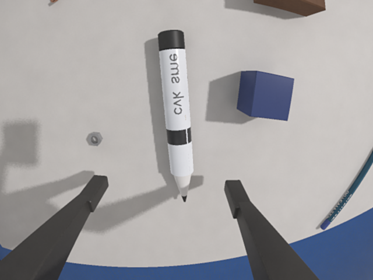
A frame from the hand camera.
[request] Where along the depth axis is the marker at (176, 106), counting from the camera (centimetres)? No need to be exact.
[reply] 12 centimetres.
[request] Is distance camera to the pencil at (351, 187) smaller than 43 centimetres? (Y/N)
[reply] Y.
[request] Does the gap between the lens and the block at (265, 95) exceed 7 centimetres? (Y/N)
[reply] Y.
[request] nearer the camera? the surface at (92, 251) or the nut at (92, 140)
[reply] The nut at (92, 140).
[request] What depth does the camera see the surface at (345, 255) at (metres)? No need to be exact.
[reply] 1.47 metres.
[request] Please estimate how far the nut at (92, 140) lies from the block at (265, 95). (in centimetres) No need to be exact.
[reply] 13 centimetres.
